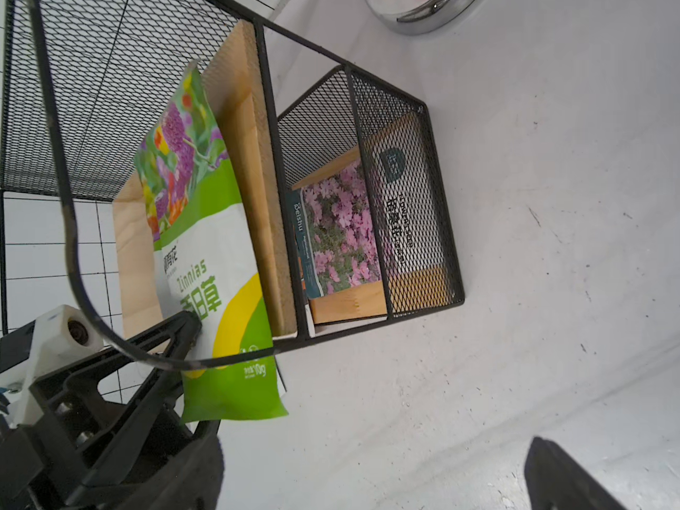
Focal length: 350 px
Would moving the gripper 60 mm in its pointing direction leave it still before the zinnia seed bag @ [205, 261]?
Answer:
yes
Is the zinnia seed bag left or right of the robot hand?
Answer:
left
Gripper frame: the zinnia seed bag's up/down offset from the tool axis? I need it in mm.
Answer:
up by 3 mm
